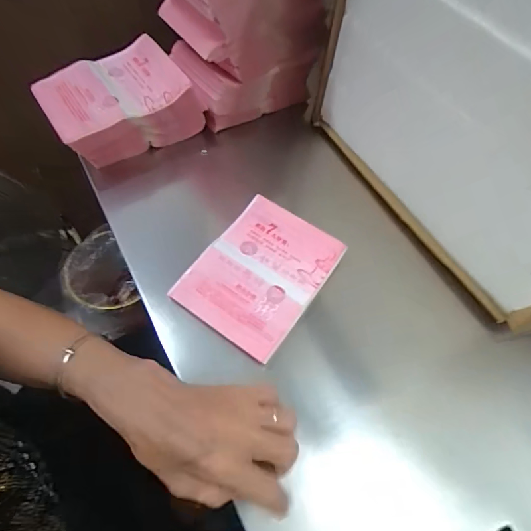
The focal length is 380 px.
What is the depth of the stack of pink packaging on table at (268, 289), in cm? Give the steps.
Edges: (297, 216), (214, 330)
Physical size ≈ 15.3 cm
Apparent size = √((297 − 214)² + (330 − 216)²) = 141 px
Depth = focal length × physical size ÷ apparent size = 380 × 15.3 ÷ 141 = 41.2 cm
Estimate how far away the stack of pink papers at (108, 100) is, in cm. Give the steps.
Edges: (57, 134), (189, 79)
Physical size ≈ 18.3 cm
Apparent size = √((189 − 57)² + (134 − 79)²) = 143 px
Depth = focal length × physical size ÷ apparent size = 380 × 18.3 ÷ 143 = 48.6 cm
